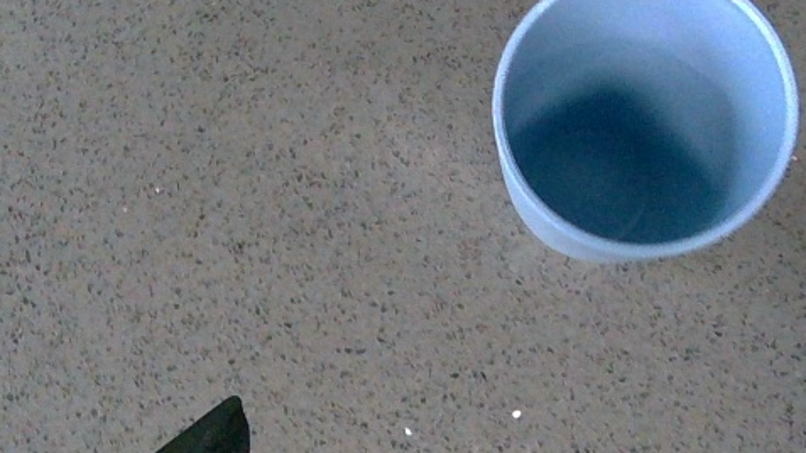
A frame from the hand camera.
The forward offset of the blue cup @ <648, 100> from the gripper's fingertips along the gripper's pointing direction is 0.164 m.
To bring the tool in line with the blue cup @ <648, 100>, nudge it right.
